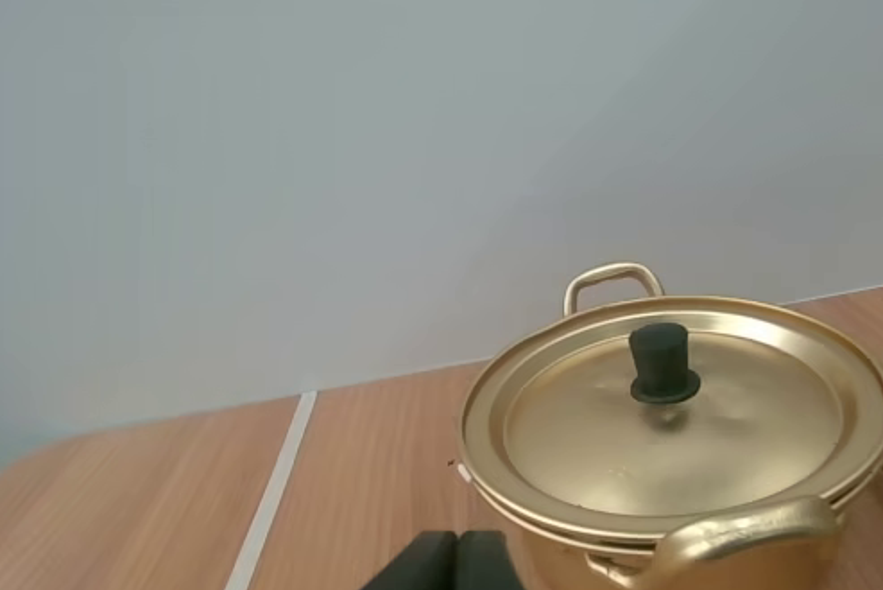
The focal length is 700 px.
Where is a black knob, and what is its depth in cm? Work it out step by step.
Position in the image: (663, 382)
Edge pixels: (663, 323), (666, 402)
Size in the image = √((666 - 663)² + (402 - 323)²) = 79 px
Real size ≈ 3.1 cm
Depth = focal length · real size / size in the image = 700 · 3.1 / 79 = 27.5 cm
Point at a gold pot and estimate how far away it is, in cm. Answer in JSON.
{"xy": [676, 449], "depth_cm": 24.9}
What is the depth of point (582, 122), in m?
0.415
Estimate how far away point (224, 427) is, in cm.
47.4
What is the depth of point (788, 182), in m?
0.445
